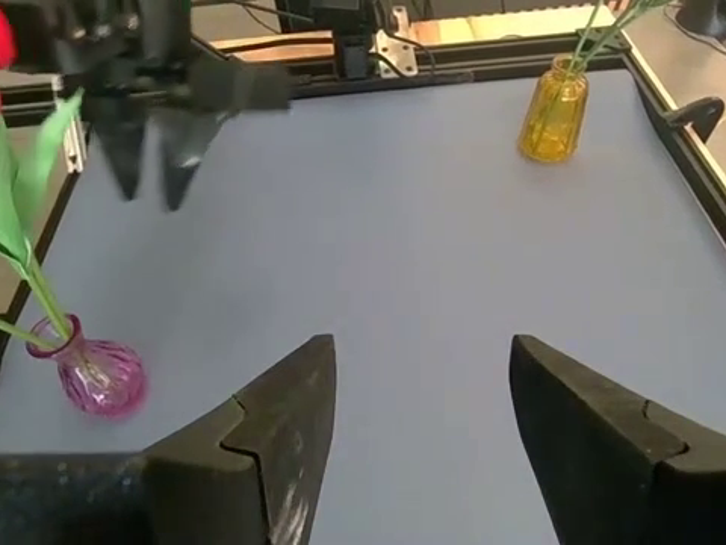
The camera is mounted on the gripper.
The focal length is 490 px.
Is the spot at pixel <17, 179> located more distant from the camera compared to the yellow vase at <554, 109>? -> No.
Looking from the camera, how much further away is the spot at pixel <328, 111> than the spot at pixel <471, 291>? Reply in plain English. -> Along the optical axis, the spot at pixel <328, 111> is offset behind the spot at pixel <471, 291> by 19.7 centimeters.
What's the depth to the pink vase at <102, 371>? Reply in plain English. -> The estimated depth of the pink vase at <102, 371> from the camera is 38.9 centimeters.
